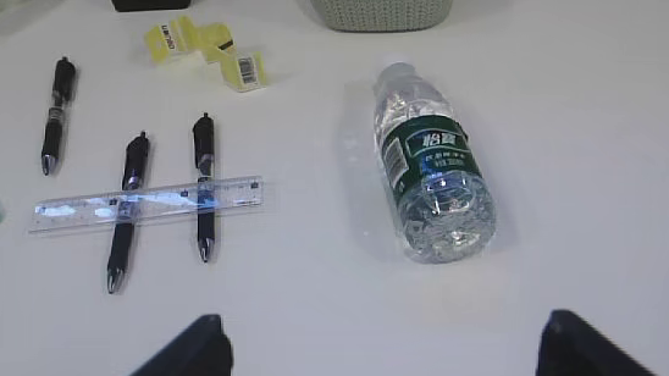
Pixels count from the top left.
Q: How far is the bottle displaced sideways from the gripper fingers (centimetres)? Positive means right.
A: 4.3
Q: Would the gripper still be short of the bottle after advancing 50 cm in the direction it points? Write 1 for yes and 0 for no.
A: 0
